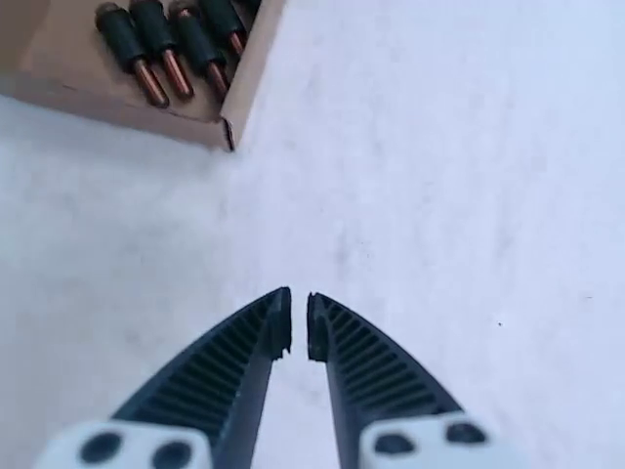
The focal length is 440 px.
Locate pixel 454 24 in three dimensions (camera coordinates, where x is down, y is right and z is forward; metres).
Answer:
(-0.140, 0.090, 0.296)

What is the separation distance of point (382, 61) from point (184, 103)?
129 mm

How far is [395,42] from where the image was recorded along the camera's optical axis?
0.956 ft

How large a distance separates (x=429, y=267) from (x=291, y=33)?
17.3 centimetres

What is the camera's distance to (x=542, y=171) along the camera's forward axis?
0.268 meters

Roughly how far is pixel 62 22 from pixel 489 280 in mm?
309

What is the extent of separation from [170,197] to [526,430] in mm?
232

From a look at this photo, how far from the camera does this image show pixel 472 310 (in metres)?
0.245

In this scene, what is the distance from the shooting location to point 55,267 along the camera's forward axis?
0.804 feet

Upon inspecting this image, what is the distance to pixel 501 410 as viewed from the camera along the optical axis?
23.3cm

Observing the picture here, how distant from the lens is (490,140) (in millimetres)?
272

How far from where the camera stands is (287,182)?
26.2cm

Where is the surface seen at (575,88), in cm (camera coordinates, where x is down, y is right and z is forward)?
(-9.5, 16.5, 28.5)

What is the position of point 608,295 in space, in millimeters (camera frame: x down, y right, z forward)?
(34, 163, 249)

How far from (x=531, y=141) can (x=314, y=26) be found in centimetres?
15.6

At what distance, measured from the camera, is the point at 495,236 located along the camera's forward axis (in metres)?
0.257

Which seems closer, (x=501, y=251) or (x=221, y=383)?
(x=221, y=383)

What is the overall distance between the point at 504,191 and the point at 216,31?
20.2 centimetres

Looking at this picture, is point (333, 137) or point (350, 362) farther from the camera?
point (333, 137)

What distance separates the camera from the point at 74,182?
0.258m
